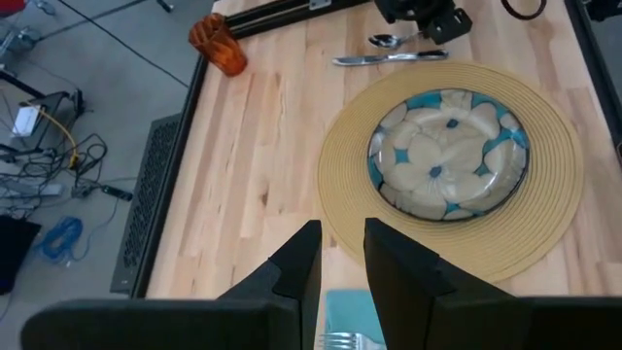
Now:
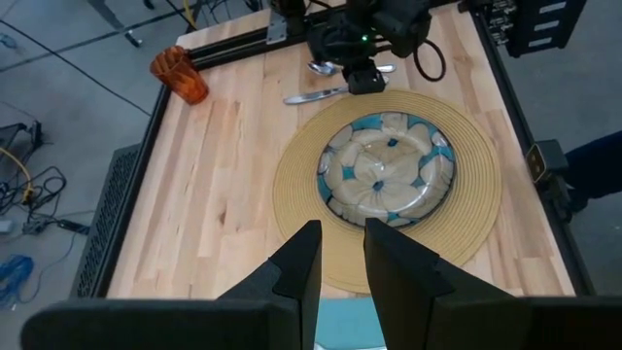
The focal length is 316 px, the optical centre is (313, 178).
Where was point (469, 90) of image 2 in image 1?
[547, 64]
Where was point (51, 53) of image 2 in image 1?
[87, 20]
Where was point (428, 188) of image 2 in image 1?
[495, 177]
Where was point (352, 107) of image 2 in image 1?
[407, 81]
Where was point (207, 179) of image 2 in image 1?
[248, 157]
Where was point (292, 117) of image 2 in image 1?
[338, 90]
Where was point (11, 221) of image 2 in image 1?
[60, 184]
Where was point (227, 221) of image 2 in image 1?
[270, 202]
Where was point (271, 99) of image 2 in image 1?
[315, 72]
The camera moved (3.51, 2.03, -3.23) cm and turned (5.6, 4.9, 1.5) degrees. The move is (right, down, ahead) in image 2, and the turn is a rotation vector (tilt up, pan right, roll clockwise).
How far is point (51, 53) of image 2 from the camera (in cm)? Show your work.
In image 1: (87, 20)
Lens distortion: small
With the camera's turn undone = (87, 20) rotated by (-5.6, -4.9, -1.5) degrees = (51, 54)
Shift in y = 54 - 53 = 1 px, too small to triangulate
Estimated depth ≈ 326.1 cm
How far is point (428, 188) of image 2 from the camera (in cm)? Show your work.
In image 1: (495, 177)
Lens distortion: small
With the camera's turn undone = (495, 177) rotated by (-5.6, -4.9, -1.5) degrees = (462, 203)
Shift in x = 462 - 428 = 34 px
Pixels from centre = 462 - 313 = 149 px
Depth = (focal length * move right - pixels from centre * move ahead) / shift = (316 * 3.51 - 149 * (-3.23)) / 34 = (1109.16 - (-481.27)) / 34 = 1590.43 / 34 = 46.8 cm
